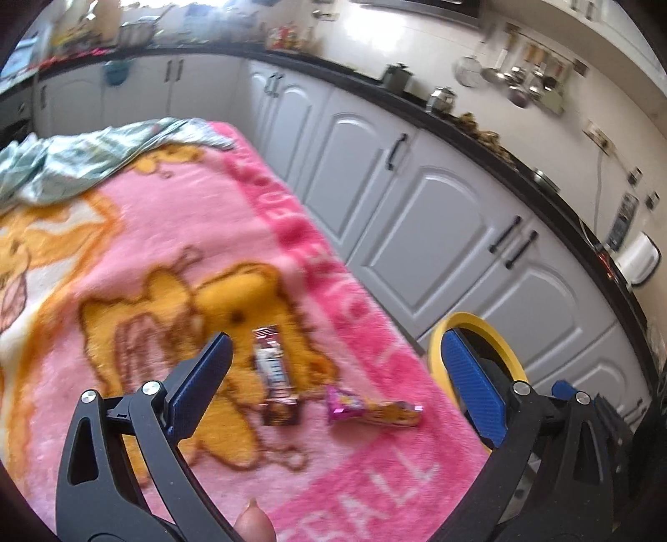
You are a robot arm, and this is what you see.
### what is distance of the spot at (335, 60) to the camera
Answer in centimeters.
~132.0cm

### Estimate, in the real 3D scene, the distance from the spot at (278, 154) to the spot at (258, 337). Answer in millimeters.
~1124mm

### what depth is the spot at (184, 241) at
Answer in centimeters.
~23.8cm

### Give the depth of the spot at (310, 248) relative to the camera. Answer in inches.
~11.6in

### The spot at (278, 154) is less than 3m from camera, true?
yes

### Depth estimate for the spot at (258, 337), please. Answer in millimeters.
~202mm

